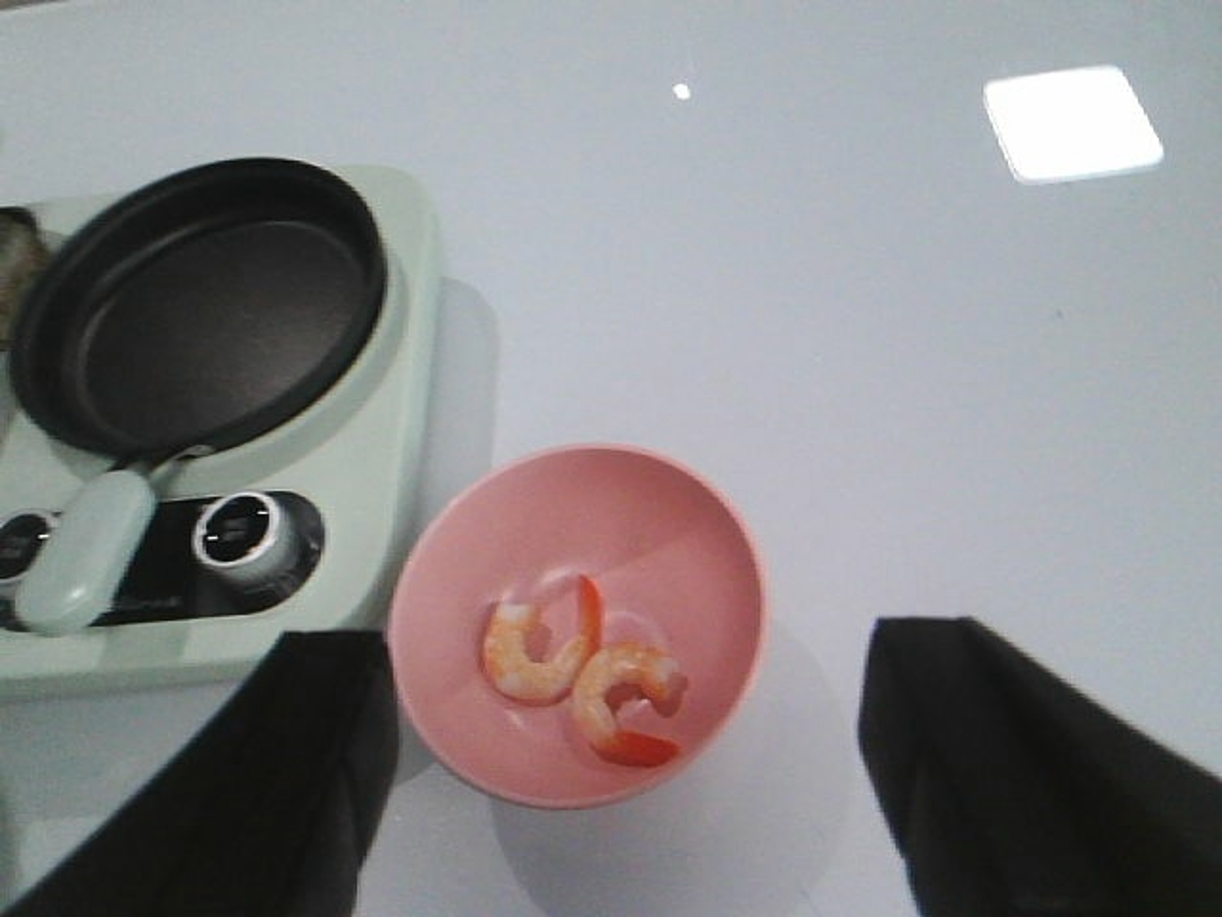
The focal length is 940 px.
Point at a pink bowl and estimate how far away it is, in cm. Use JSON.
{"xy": [617, 514], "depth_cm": 37.4}
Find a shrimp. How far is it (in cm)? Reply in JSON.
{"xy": [527, 679], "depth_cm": 36.2}
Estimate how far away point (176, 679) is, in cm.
35.3
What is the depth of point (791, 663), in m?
0.369
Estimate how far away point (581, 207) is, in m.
0.519
